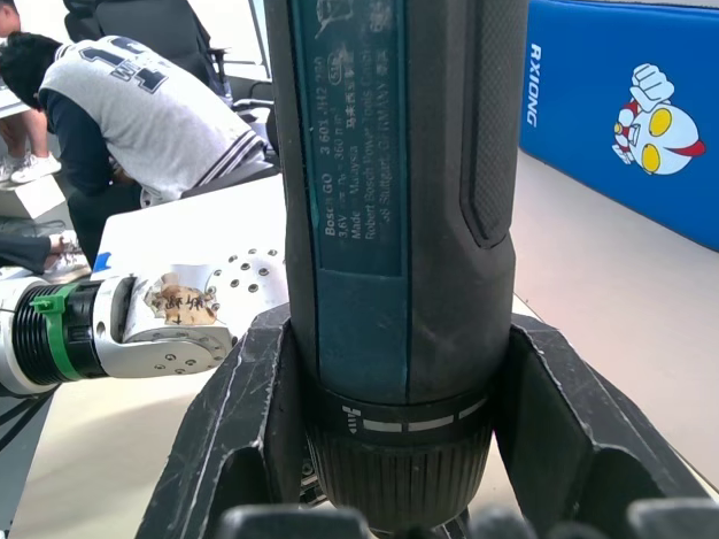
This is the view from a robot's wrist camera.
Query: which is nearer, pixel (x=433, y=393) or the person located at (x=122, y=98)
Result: Of the person located at (x=122, y=98) and pixel (x=433, y=393), the one nearer the lens is pixel (x=433, y=393).
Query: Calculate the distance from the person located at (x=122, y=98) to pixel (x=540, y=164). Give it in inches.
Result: The person located at (x=122, y=98) and pixel (x=540, y=164) sit about 44 inches from each other.
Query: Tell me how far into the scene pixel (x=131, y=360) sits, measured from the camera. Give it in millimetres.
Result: Pixel (x=131, y=360) appears at a camera distance of 241 millimetres.
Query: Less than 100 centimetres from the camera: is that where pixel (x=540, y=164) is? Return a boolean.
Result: true
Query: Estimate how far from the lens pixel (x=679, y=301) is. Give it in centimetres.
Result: The range from the camera to pixel (x=679, y=301) is 37 centimetres.
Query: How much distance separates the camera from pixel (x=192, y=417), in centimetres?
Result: Pixel (x=192, y=417) has a depth from the camera of 6 centimetres.
